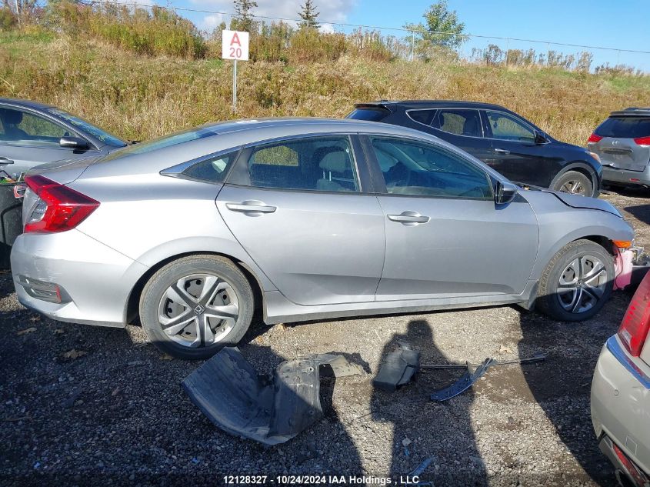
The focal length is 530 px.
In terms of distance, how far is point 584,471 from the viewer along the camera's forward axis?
111 inches

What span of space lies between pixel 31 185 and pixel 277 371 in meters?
2.09

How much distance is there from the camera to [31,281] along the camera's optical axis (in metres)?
3.50

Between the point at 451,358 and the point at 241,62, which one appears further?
the point at 241,62

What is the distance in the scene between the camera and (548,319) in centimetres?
471

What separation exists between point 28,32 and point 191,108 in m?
10.9

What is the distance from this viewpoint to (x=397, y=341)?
420 centimetres

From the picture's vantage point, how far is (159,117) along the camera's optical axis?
1327 cm

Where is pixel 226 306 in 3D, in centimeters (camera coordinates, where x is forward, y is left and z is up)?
(372, 69, -44)

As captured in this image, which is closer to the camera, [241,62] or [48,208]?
[48,208]

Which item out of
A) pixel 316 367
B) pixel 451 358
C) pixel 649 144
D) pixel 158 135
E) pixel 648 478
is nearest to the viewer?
pixel 648 478

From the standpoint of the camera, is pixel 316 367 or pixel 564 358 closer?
pixel 316 367

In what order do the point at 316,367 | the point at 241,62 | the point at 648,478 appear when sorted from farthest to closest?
the point at 241,62 → the point at 316,367 → the point at 648,478

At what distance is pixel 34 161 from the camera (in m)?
6.14

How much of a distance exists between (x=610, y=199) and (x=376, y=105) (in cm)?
577

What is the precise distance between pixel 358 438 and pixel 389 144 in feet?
7.15

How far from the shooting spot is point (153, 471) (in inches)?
106

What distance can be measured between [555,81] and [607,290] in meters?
26.0

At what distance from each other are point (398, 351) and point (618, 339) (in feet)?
5.50

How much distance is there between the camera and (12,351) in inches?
151

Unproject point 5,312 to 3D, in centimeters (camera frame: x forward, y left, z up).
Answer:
(448, 269, -58)

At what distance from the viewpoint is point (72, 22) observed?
20312mm

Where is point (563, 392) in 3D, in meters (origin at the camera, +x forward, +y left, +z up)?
(3.57, -1.60, -1.00)
